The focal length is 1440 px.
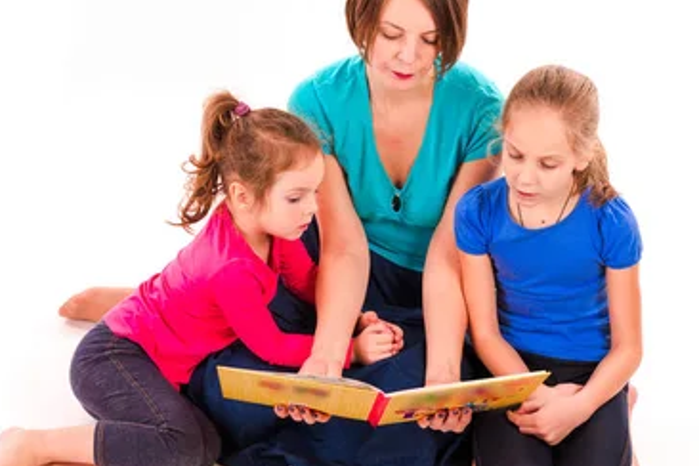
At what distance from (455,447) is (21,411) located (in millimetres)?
1007

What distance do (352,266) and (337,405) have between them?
1.57 ft

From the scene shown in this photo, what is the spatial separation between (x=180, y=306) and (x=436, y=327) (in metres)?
0.57

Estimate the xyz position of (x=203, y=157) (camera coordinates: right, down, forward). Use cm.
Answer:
(-31, -16, 312)

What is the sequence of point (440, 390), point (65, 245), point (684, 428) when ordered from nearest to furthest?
point (440, 390)
point (684, 428)
point (65, 245)

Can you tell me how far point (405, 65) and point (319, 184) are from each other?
37 cm

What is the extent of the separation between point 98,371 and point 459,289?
2.66 feet

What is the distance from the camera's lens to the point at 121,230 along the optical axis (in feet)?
13.8

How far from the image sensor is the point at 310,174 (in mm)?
3035

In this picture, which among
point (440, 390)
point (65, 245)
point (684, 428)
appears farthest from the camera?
point (65, 245)

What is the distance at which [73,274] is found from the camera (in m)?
3.96

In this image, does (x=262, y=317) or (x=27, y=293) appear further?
(x=27, y=293)

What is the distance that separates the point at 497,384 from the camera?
9.34 ft

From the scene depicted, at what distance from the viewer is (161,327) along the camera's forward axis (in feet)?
10.5

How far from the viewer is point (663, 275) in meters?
4.03

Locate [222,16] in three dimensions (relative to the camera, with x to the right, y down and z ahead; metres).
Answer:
(-0.43, -0.73, 4.88)

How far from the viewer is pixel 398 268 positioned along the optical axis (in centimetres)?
349

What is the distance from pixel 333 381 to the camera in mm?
2788

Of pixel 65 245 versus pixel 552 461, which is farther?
pixel 65 245

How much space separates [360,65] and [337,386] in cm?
91

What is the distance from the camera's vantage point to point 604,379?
3018 millimetres

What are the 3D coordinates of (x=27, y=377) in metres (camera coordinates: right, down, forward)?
(-0.77, 0.34, 3.48)

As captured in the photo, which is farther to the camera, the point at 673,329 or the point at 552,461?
the point at 673,329
